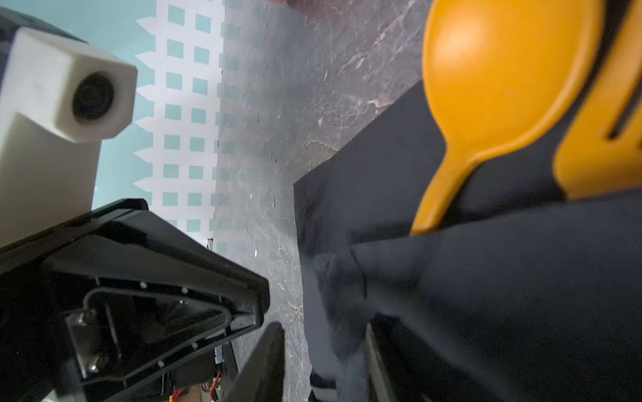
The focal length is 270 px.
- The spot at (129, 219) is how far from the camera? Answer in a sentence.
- It's 13.5 centimeters away.
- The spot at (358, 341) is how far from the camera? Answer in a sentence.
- It's 10.6 centimeters away.
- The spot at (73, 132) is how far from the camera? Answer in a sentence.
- It's 9.8 centimeters away.
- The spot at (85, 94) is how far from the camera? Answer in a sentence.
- It's 9.8 centimeters away.
